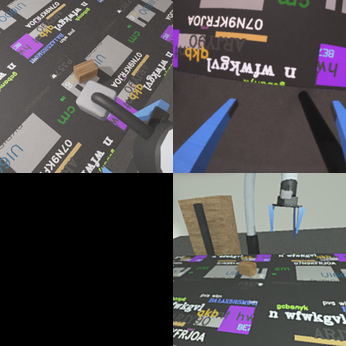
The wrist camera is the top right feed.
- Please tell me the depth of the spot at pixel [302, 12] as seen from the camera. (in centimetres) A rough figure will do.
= 20
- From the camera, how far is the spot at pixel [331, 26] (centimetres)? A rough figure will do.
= 20
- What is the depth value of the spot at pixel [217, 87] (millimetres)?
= 1219
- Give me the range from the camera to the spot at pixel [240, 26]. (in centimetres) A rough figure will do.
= 22
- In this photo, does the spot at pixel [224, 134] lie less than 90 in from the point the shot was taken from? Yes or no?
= Yes
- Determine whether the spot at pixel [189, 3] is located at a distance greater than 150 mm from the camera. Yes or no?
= Yes
